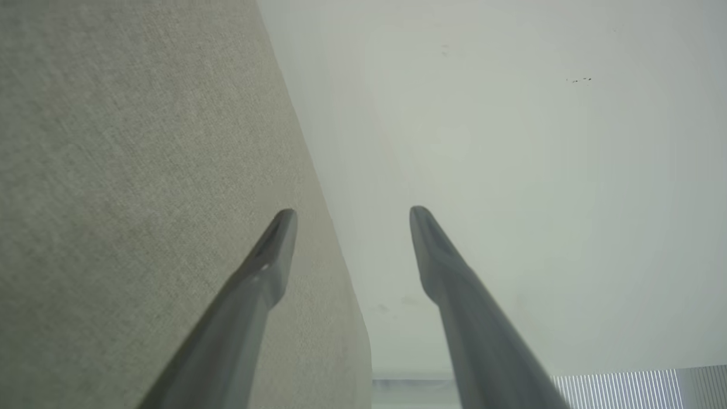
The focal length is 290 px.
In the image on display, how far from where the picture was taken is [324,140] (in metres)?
0.645

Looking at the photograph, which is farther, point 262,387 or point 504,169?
point 504,169

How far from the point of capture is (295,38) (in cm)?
53.0

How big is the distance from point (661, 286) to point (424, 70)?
1000 mm

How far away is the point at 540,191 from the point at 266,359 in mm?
699

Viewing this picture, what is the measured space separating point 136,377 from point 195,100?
6.83 inches

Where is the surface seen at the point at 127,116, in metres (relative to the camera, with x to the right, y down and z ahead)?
(-0.128, -0.047, 0.150)

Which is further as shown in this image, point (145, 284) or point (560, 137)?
point (560, 137)

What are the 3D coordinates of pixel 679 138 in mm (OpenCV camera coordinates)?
(707, -147, 591)

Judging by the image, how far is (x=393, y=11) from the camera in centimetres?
49.6

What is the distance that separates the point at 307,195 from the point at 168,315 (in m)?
0.239

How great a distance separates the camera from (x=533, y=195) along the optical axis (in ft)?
2.291

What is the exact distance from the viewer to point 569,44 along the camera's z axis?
50.6cm

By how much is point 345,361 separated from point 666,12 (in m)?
0.835

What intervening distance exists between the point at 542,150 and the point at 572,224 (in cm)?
25.3

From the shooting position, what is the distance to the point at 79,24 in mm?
128

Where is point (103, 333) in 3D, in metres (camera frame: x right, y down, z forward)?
(-0.124, 0.062, 0.133)

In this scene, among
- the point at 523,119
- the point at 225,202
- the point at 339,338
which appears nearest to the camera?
the point at 225,202

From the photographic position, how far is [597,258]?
2.625 feet

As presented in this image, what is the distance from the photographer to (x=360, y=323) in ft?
2.113

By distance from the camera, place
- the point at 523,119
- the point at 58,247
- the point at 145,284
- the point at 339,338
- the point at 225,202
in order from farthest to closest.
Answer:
the point at 523,119
the point at 339,338
the point at 225,202
the point at 145,284
the point at 58,247

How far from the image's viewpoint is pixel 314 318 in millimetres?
363

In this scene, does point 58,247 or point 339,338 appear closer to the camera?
point 58,247
